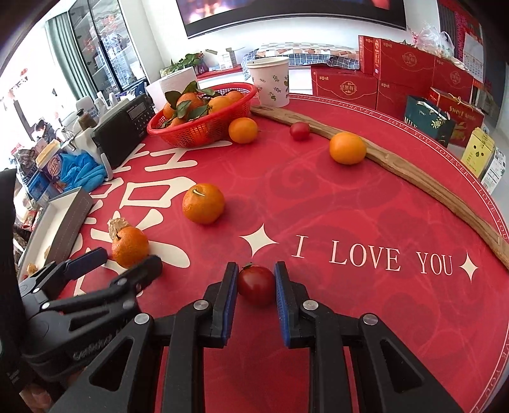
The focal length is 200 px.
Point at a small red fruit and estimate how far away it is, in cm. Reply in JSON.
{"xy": [299, 131], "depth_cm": 20.3}
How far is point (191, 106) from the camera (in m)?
0.21
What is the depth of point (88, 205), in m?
0.22
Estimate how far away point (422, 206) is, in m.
0.13
